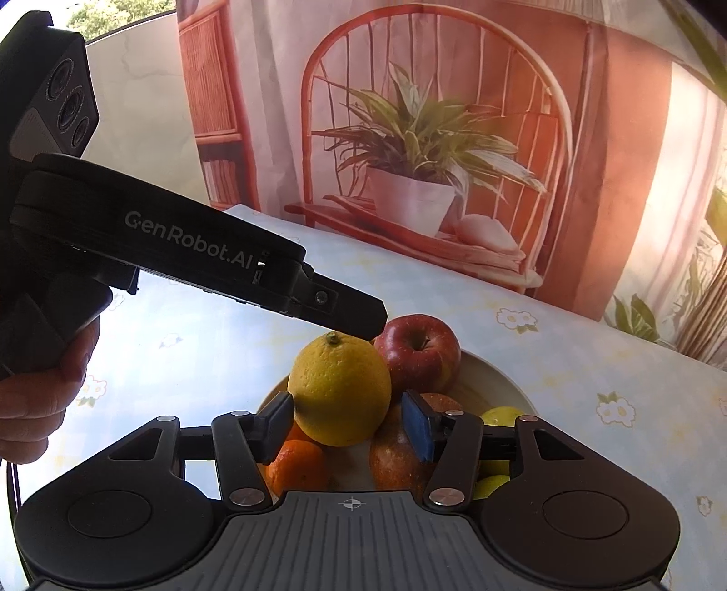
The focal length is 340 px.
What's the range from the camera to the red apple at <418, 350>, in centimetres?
The red apple at <418, 350> sits about 20.9 cm away.
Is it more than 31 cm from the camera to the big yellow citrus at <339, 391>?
no
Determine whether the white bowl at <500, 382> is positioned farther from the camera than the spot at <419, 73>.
no
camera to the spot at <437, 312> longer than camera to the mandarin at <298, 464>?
yes
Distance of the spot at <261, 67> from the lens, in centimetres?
It's about 43.9 cm away.
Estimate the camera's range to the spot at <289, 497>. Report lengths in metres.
0.058 m or so.
